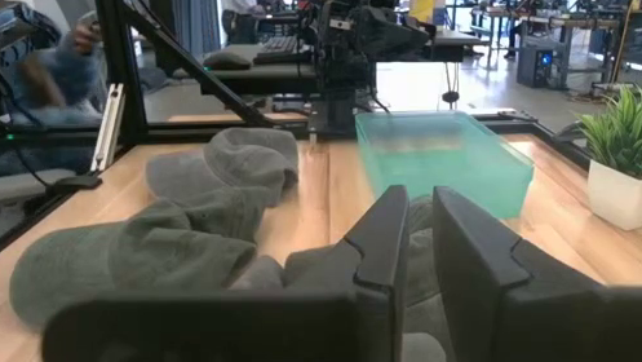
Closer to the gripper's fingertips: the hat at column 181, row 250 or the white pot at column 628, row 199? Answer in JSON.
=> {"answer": "hat"}
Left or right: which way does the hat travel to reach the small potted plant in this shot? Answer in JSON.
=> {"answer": "right"}
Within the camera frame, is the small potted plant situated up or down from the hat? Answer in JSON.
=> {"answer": "up"}
